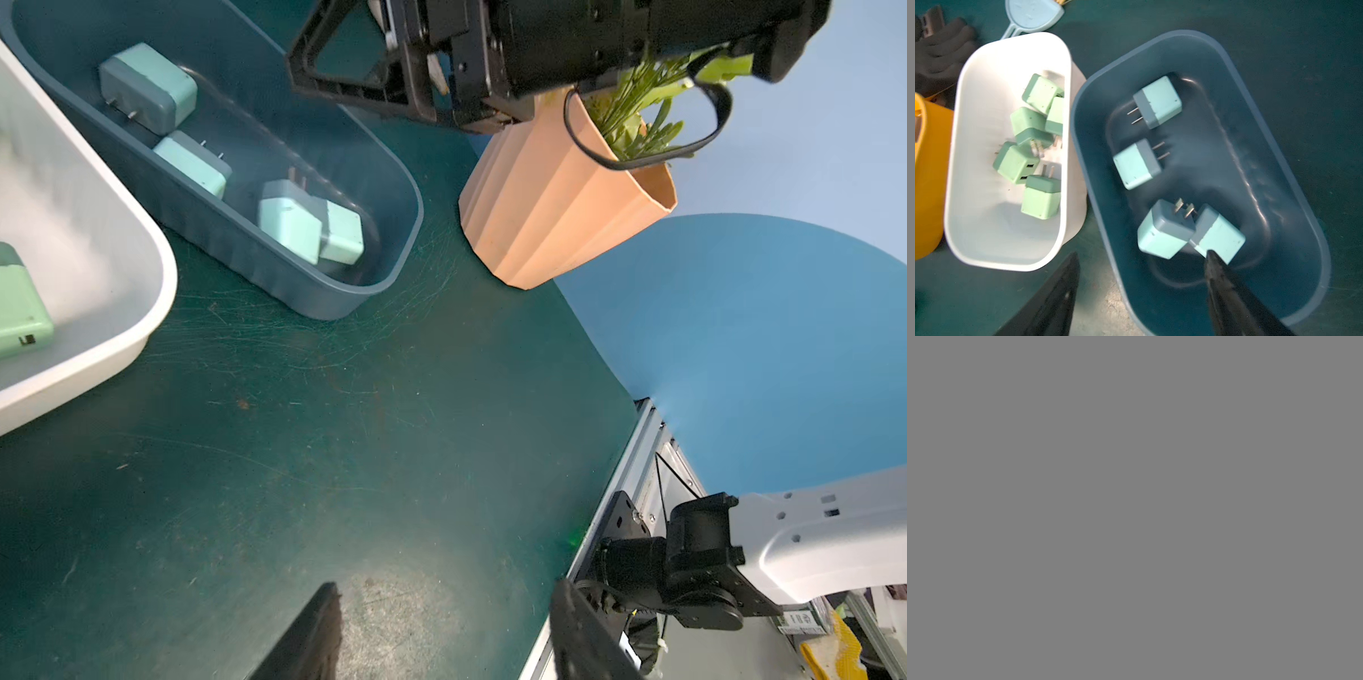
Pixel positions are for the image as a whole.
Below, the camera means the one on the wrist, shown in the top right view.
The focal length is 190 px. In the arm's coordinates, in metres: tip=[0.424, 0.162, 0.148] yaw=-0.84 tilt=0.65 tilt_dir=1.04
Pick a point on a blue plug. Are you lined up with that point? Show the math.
Blue plug: pixel (1218, 238)
Spot straight below the gripper: (1165, 232)
Gap right in the picture ≈ 0.052 m
Gap up in the picture ≈ -0.008 m
Picture right, in the arm's axes = (cos(yaw), sin(yaw)) = (cos(-0.84), sin(-0.84)) = (0.667, -0.745)
Picture up, in the arm's axes = (-sin(yaw), cos(yaw)) = (0.745, 0.667)
Move = gap right · picture right + gap up · picture up = 0.052 · (0.667, -0.745) + (-0.008) · (0.745, 0.667) = (0.029, -0.044) m
Goal = tip + move = (0.424, 0.162) + (0.029, -0.044) = (0.453, 0.118) m
Length of the move = √(0.029² + (-0.044)²) = 0.053 m
Lined up (within 0.02 m)? 0.053 ≥ 0.02, so no
